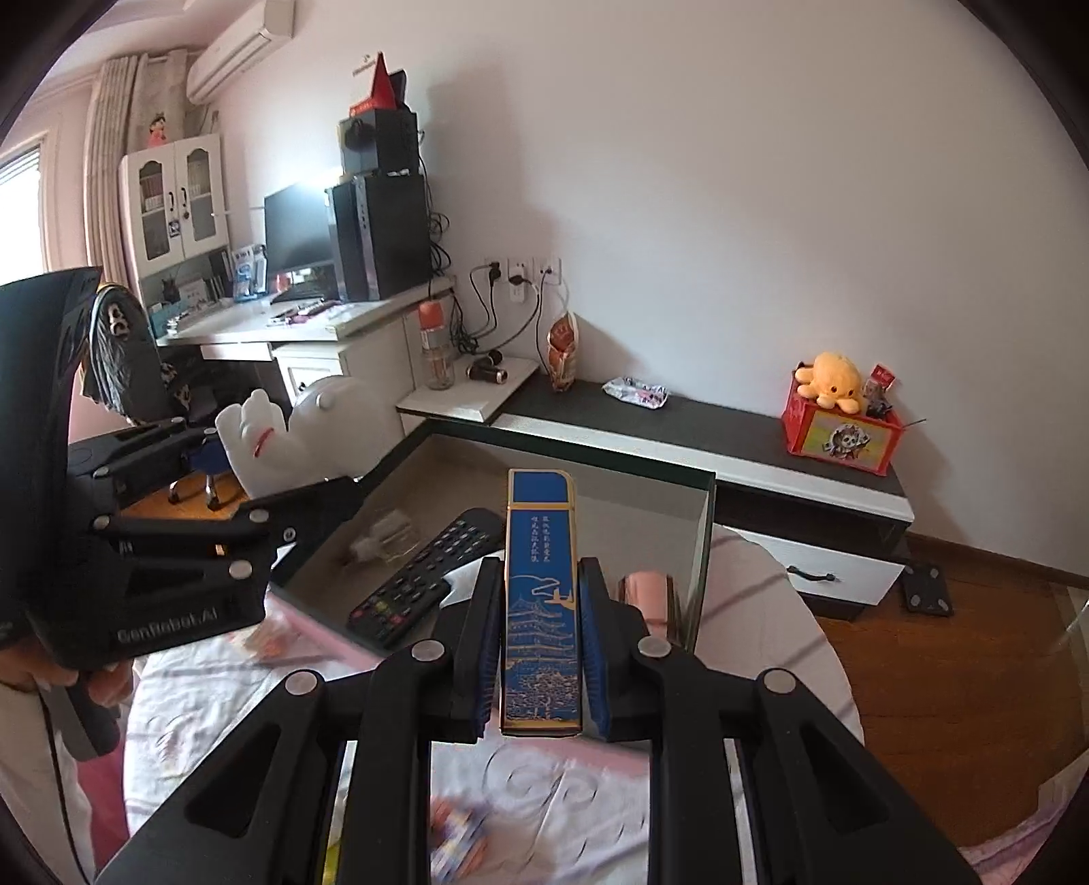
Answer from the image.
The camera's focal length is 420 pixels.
> I'm about to grab the slim blue box. How wide is it? Answer in a sentence.
I'd estimate 0.017 m.
> What's the camera depth reading for the slim blue box? Tell me briefly.
0.086 m.
